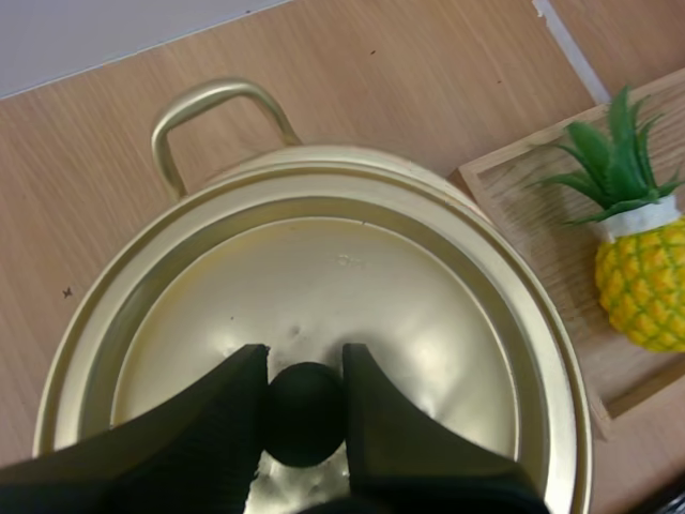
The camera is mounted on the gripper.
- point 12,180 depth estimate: 0.223 metres
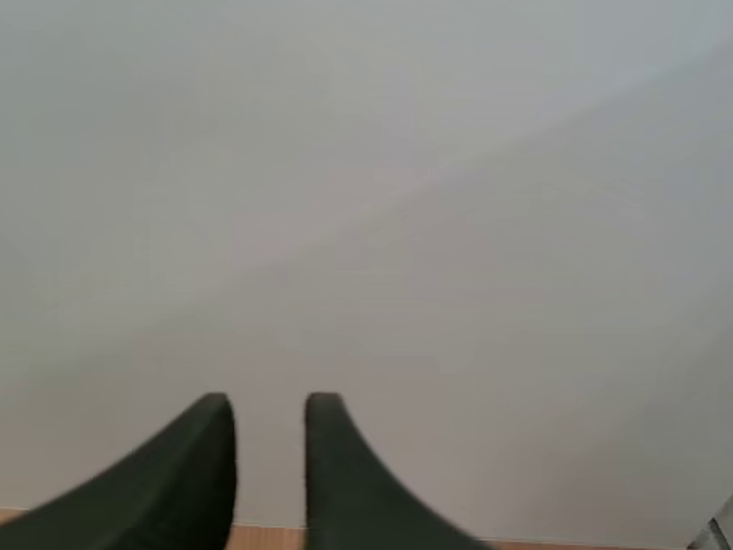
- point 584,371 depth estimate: 0.468 metres
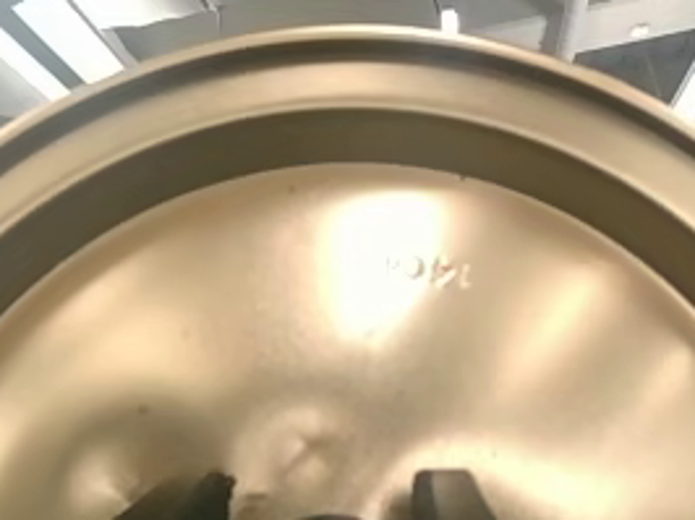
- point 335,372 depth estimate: 0.144 metres
